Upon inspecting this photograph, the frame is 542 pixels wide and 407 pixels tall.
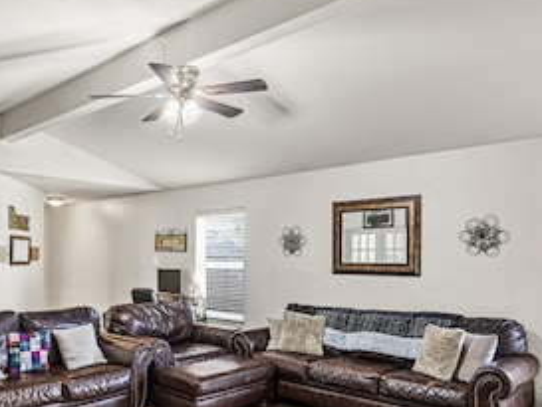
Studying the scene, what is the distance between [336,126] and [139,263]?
13.5 ft

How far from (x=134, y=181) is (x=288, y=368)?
3.72 m

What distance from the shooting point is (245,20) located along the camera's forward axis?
10.7 feet

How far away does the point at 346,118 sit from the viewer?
16.3 ft

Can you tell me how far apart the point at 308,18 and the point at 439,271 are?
310cm

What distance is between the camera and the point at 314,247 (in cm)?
614

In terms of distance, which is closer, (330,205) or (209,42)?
(209,42)

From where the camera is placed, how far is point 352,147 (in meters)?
5.55

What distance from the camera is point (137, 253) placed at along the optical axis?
7.98m

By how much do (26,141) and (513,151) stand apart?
5047 millimetres

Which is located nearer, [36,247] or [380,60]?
[380,60]

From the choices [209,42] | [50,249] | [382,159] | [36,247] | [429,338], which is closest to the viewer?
[209,42]

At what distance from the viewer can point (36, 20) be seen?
2.95 m

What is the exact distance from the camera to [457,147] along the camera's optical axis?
5.26 m

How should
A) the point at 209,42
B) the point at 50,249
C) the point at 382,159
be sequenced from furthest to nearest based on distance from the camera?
1. the point at 50,249
2. the point at 382,159
3. the point at 209,42

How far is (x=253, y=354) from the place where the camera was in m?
5.32

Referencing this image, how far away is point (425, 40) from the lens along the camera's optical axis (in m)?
3.73

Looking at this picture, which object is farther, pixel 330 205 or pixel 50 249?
pixel 50 249

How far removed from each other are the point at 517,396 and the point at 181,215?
15.4 ft

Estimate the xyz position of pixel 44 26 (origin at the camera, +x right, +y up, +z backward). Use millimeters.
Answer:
(-1316, 1007, -3086)

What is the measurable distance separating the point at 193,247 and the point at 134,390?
10.6ft

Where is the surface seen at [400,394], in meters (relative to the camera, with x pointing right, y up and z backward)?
(0.98, -1.51, -4.30)

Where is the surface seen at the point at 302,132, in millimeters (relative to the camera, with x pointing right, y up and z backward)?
(257, 646, -5359)
